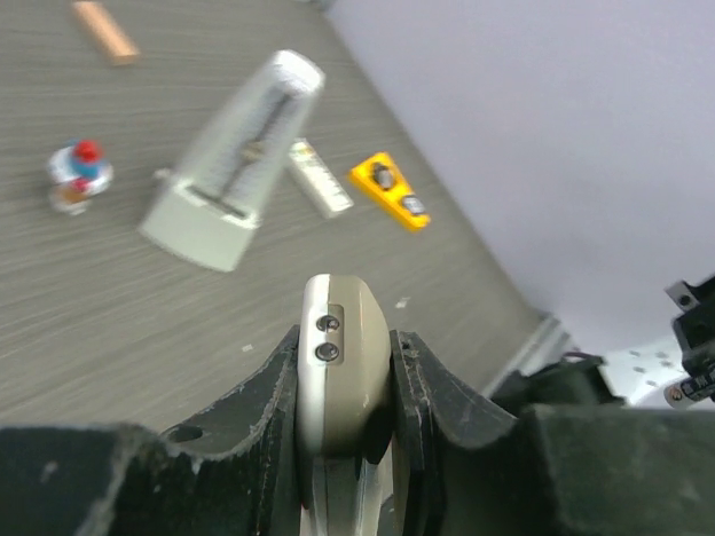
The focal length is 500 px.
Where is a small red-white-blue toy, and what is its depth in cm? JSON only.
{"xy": [80, 171], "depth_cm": 37.4}
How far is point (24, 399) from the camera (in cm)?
33.1
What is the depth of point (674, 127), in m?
0.678
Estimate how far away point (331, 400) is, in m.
0.101
